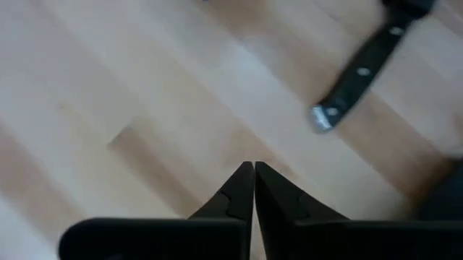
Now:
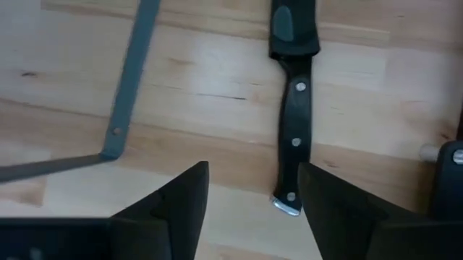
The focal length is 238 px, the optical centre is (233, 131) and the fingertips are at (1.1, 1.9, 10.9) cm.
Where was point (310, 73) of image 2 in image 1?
[406, 32]
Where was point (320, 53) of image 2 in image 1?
[422, 19]
